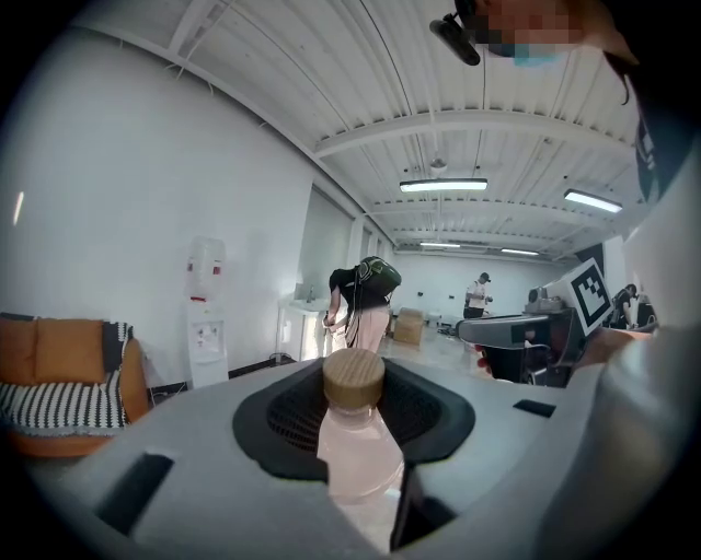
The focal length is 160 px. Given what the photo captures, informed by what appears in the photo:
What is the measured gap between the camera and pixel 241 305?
4.693 feet

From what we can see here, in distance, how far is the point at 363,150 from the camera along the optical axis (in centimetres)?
185.8

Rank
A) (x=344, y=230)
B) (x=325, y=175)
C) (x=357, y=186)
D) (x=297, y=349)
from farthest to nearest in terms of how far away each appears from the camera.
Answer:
(x=344, y=230) > (x=357, y=186) > (x=325, y=175) > (x=297, y=349)

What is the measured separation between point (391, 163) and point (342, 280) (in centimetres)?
193.8

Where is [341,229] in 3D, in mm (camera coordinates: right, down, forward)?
(-190, -955, 3160)

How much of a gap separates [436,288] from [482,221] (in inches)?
98.51

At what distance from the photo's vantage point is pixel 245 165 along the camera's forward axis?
1.27 metres

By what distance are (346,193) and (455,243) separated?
3.71 meters

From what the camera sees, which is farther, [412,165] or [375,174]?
[375,174]

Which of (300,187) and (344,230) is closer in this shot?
(300,187)

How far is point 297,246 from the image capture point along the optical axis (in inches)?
79.82

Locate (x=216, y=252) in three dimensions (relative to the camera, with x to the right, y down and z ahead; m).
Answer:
(-0.970, -0.184, 0.991)

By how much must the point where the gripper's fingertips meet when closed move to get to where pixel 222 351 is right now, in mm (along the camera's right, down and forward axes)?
(-979, 512, 896)

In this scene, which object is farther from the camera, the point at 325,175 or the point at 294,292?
the point at 325,175

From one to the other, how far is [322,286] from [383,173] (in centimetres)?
212.1

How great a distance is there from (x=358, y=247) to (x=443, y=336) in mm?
3283

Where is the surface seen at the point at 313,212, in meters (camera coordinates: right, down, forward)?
(-0.576, -1.012, 2.435)

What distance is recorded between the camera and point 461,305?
4631 millimetres

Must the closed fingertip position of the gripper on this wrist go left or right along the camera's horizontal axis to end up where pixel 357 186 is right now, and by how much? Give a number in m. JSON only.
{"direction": "right", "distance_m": 0.118}

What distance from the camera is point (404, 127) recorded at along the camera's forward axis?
124.0cm

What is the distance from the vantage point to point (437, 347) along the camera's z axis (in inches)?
123.20

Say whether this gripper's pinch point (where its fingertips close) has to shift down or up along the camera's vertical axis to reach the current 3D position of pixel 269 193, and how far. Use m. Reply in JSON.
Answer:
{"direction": "up", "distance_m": 0.971}

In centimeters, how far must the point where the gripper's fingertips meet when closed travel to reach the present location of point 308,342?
172.3

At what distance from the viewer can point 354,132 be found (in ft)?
4.97

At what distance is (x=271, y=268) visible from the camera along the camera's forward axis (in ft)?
5.62

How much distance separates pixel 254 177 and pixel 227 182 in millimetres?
304

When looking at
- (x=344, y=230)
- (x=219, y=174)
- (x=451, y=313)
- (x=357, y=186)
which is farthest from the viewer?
(x=451, y=313)
